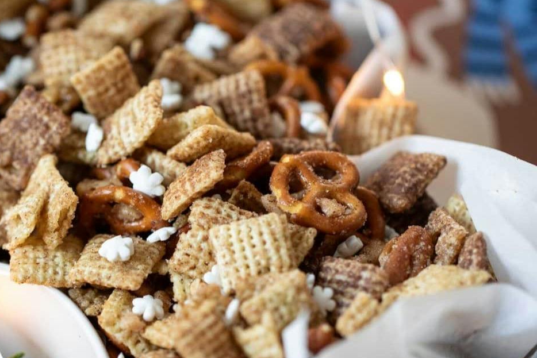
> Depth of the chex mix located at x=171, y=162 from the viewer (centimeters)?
37.8 centimeters
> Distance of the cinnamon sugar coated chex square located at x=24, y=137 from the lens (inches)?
15.5 inches
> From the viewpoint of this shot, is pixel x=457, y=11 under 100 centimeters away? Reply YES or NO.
YES
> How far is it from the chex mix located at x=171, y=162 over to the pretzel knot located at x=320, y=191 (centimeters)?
4.2 centimeters
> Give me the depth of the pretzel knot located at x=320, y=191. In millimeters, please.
364 millimeters
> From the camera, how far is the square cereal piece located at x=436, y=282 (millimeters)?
338 millimeters
